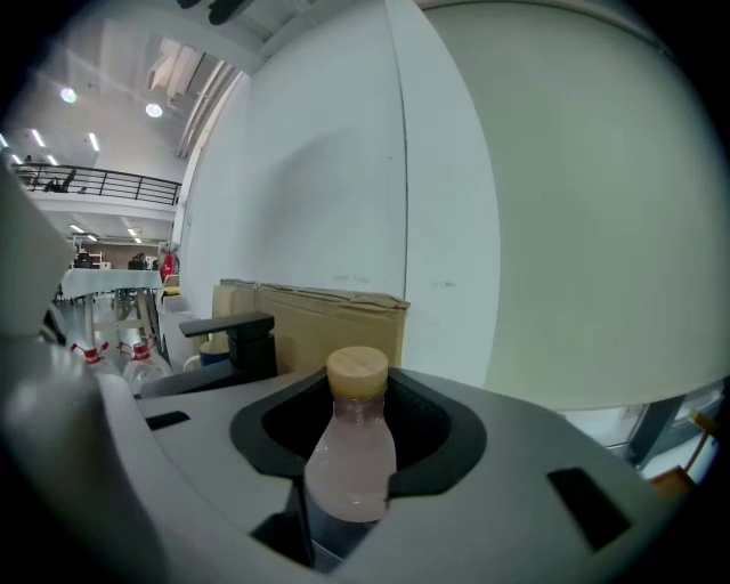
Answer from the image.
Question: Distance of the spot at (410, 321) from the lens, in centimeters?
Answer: Approx. 17.9 cm.

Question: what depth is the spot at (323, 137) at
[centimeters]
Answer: Approx. 27.5 cm.

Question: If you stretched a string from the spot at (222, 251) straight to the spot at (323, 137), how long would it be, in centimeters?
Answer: Approx. 52.9 cm.

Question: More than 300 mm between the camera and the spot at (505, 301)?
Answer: No.

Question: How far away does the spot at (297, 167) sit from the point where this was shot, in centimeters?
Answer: Approx. 31.0 cm.

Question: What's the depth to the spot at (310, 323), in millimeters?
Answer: Approx. 240 mm.

